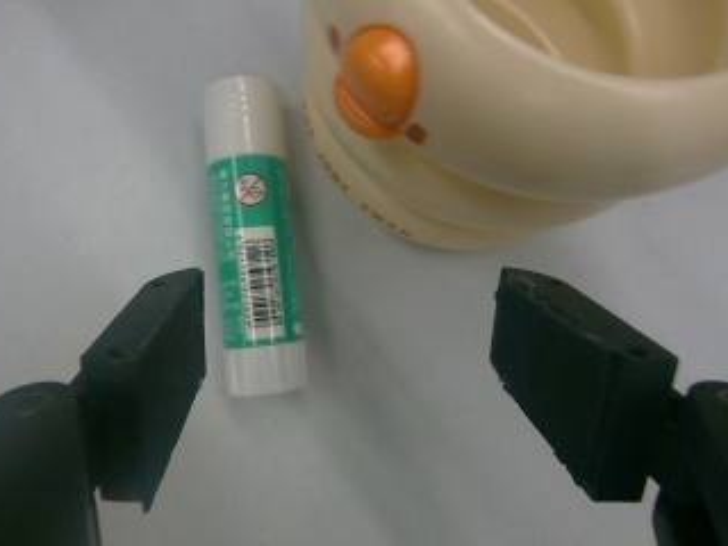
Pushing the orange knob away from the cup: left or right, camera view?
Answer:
left
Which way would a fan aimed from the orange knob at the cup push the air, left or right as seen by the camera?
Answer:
right
